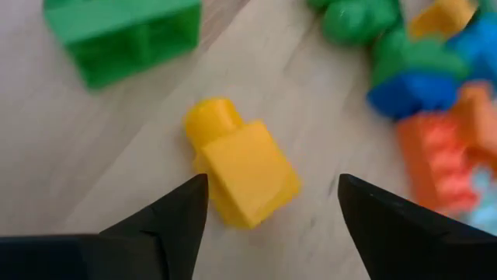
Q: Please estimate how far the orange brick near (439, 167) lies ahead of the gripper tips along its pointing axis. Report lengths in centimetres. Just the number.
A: 5.0
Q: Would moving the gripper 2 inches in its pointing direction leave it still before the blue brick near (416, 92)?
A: Yep
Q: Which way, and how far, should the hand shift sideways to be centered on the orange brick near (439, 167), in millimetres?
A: right by 112
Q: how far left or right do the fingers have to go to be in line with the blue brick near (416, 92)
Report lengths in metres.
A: right by 0.099
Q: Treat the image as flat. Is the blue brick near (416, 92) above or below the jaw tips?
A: Above
